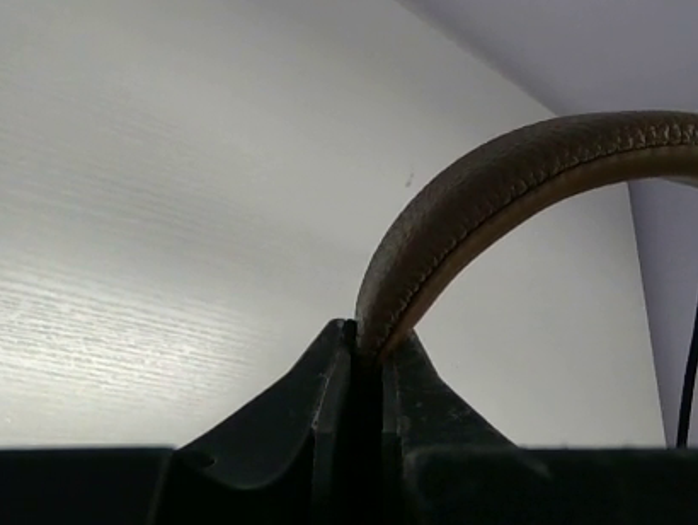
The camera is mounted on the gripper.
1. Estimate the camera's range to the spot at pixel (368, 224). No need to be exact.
Around 524 millimeters
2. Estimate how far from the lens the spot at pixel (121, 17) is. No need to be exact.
Around 423 millimeters
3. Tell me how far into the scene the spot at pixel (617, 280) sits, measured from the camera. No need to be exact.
Around 809 millimeters
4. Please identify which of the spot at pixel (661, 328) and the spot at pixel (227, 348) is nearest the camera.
The spot at pixel (227, 348)
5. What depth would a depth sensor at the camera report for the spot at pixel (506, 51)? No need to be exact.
Around 726 millimeters
